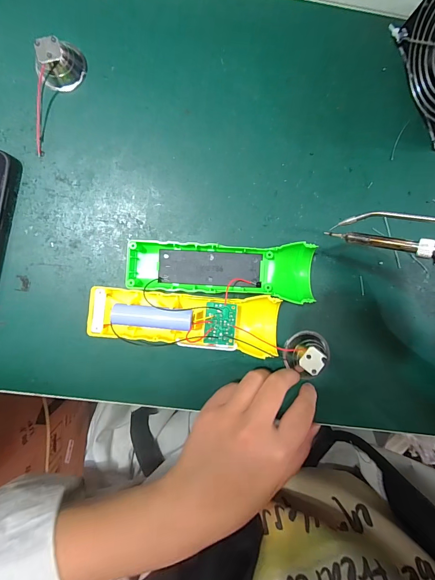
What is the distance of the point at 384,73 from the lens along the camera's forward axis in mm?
270

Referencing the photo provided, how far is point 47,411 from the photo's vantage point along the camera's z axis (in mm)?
664

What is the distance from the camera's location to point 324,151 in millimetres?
274

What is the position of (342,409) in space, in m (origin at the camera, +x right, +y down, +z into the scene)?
(0.118, 0.112, 0.285)

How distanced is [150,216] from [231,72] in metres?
0.157

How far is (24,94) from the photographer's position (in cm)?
26.1

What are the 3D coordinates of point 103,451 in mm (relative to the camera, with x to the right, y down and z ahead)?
(-127, 179, 352)

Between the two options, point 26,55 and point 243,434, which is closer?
point 243,434

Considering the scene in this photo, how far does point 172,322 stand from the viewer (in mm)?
249

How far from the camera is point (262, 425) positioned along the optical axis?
0.214 m

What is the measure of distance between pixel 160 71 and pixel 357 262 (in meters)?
0.258

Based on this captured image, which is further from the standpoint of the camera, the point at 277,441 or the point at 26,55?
the point at 26,55

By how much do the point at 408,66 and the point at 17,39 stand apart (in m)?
0.360

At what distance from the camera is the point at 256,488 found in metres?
0.207

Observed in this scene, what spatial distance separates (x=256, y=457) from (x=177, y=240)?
185mm

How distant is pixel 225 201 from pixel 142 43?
162mm

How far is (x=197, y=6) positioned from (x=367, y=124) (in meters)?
0.195

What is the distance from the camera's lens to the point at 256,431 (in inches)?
8.35

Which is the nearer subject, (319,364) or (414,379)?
(319,364)

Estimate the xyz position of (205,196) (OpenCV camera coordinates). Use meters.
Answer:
(-0.011, -0.089, 0.275)

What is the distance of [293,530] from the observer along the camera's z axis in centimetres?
21.9
